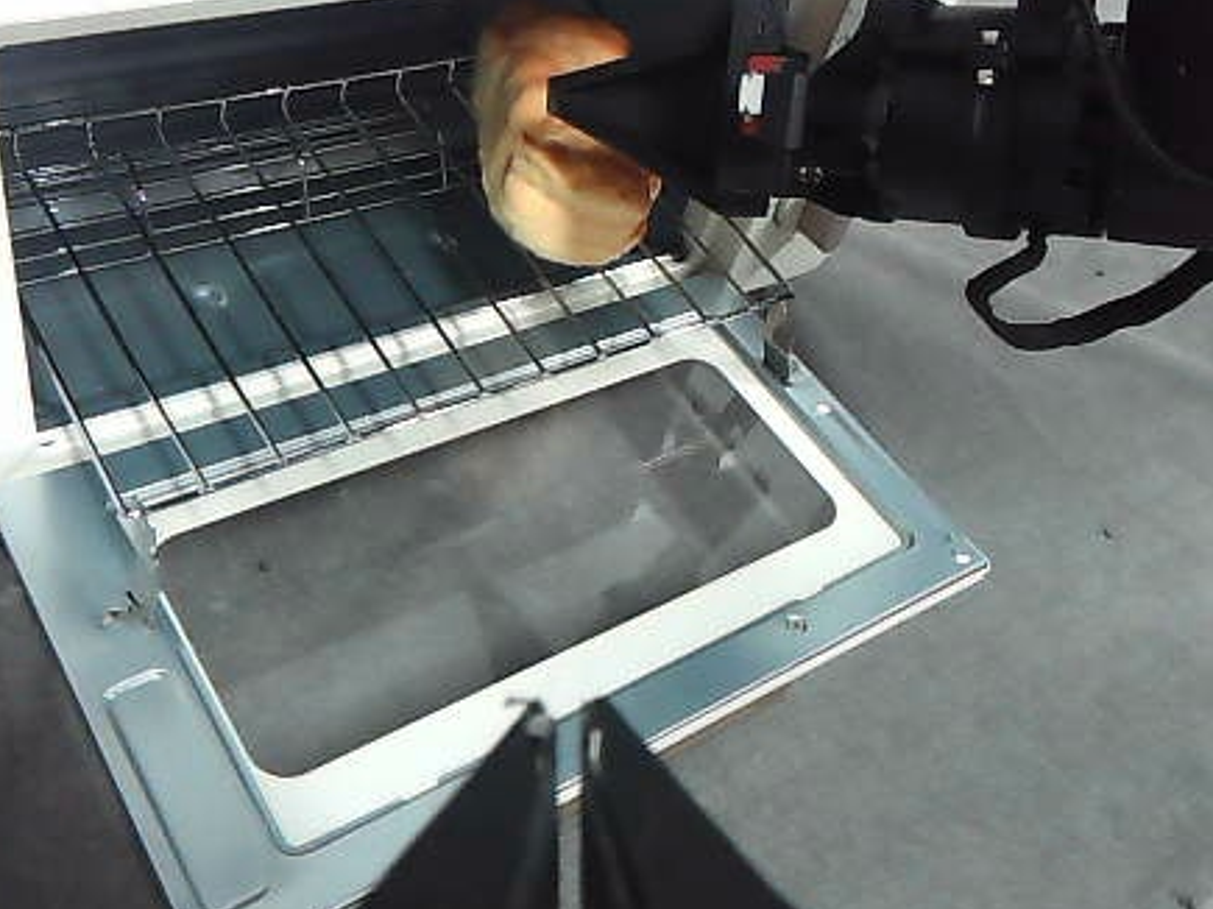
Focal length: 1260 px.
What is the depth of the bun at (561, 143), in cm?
41.1
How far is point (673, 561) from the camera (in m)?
0.467
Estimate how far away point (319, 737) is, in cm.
39.1
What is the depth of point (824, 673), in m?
0.450
